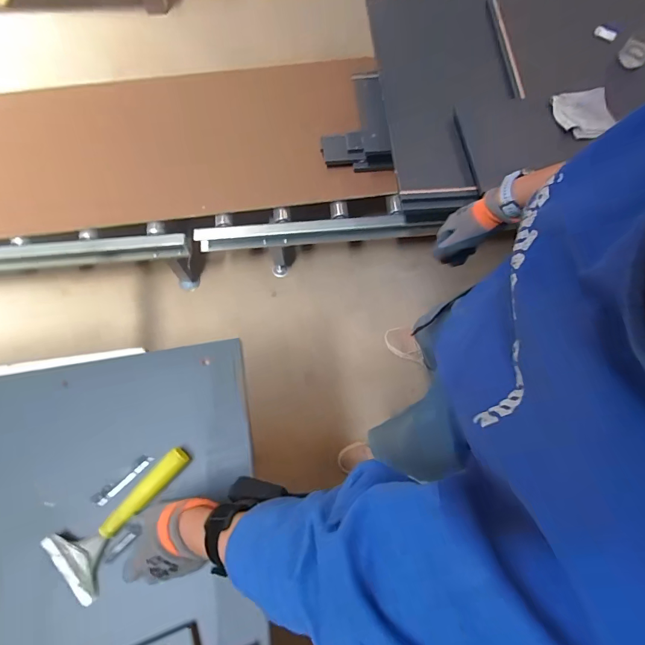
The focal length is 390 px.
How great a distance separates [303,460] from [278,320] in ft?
1.72

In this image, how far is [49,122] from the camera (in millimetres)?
1541

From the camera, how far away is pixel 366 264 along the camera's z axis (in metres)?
1.54

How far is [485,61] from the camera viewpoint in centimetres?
172.8

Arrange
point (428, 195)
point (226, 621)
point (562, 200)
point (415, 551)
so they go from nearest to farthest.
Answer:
1. point (415, 551)
2. point (562, 200)
3. point (226, 621)
4. point (428, 195)

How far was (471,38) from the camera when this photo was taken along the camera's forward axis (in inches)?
64.56

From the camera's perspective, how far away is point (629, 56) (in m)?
1.19

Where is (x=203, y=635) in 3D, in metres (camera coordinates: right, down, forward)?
(-0.154, 0.405, 0.506)

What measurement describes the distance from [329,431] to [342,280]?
1.918ft

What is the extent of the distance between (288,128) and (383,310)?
1119 millimetres

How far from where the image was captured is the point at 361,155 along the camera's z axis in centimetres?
126.7

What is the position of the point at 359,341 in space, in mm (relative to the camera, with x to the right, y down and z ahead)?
(141, 72, 1483)

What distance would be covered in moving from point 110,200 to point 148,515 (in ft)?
5.98

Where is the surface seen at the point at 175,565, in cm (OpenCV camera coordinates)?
(-17.0, 28.0, 45.1)

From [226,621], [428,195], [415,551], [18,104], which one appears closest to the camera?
[415,551]

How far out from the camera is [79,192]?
178.4 centimetres

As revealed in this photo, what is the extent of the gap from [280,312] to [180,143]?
3.136 ft

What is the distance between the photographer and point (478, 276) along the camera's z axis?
1453 mm

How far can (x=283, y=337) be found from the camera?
1487 mm

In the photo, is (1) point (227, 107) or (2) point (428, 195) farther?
(1) point (227, 107)

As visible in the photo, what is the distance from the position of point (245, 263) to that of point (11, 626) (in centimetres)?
119.5

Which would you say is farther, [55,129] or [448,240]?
[55,129]
